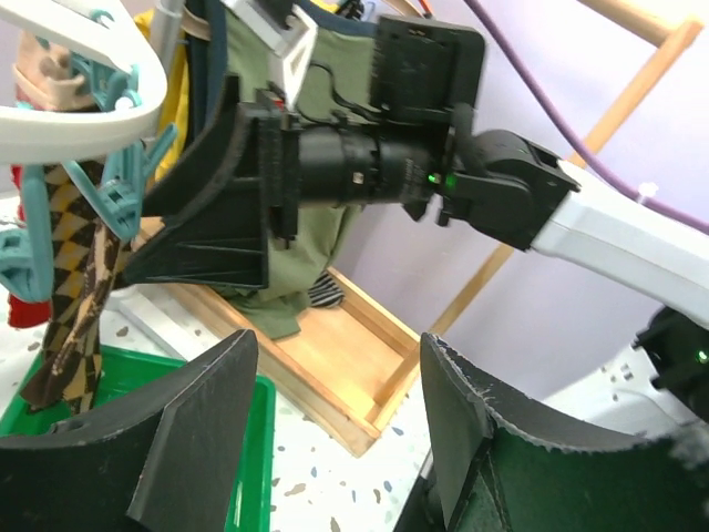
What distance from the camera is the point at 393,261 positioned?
80.5 cm

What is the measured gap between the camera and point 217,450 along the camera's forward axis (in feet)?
0.345

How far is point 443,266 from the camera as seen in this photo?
0.763 metres

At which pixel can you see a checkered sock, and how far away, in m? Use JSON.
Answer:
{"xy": [72, 283], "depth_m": 0.351}

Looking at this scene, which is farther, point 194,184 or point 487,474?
point 194,184

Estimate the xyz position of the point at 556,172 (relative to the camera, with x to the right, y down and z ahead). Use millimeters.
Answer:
(126, -62, 276)

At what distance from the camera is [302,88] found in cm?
47.4

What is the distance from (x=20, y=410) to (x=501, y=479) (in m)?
0.466

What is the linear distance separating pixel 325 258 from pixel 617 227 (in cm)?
45.9

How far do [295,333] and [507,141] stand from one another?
0.469m

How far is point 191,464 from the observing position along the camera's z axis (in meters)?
0.089

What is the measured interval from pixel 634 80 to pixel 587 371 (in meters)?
0.494

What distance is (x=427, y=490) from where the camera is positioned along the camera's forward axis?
0.572 metres

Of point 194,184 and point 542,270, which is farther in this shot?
point 542,270

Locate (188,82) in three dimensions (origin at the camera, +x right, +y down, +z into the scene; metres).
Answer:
(-0.177, -0.191, 0.438)

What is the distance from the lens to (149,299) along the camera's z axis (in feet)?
1.977

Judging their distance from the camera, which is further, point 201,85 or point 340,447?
point 340,447

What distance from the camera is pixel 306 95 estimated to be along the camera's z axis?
483mm
